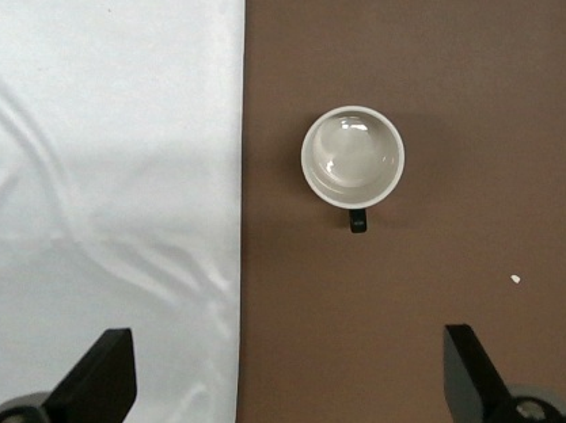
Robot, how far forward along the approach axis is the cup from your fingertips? 41 cm
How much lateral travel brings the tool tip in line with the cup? 5 cm right
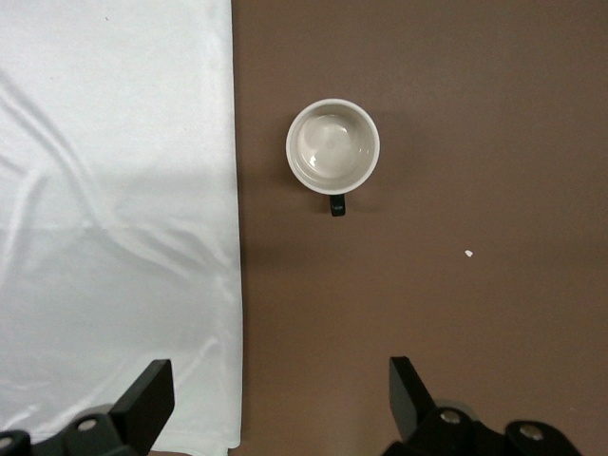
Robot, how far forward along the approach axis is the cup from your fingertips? 31 cm
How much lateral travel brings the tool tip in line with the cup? 5 cm right
